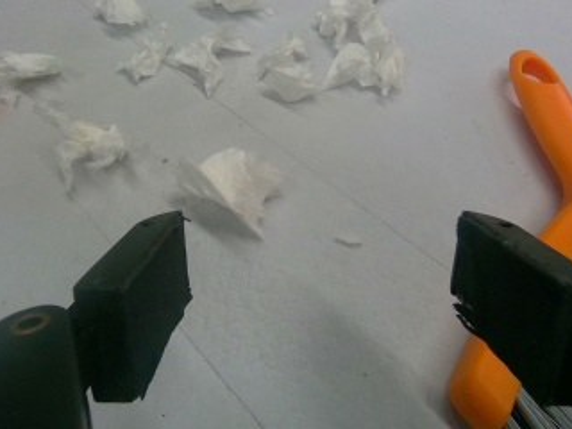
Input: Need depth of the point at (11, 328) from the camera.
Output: 6.3cm
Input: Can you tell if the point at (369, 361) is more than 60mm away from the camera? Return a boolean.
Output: true
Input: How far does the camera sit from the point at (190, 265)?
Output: 16.1cm
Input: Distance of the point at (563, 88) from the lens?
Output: 20.1cm
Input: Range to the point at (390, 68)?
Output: 22.1cm
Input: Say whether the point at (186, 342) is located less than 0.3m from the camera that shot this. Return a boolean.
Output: true
